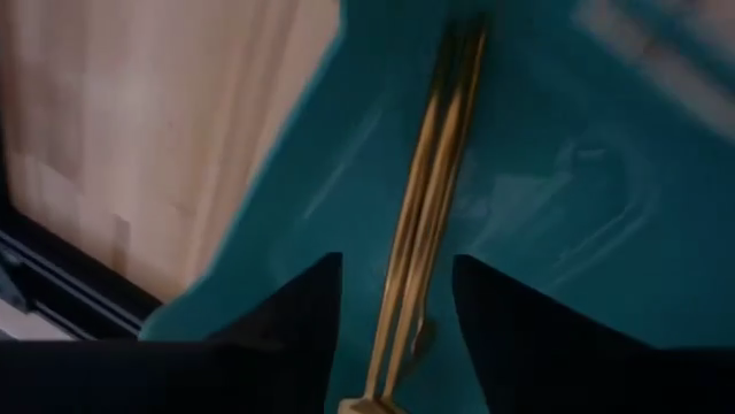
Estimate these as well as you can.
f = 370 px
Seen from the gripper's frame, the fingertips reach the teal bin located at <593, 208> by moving 81 mm to the right, 5 mm up and 46 mm forward.
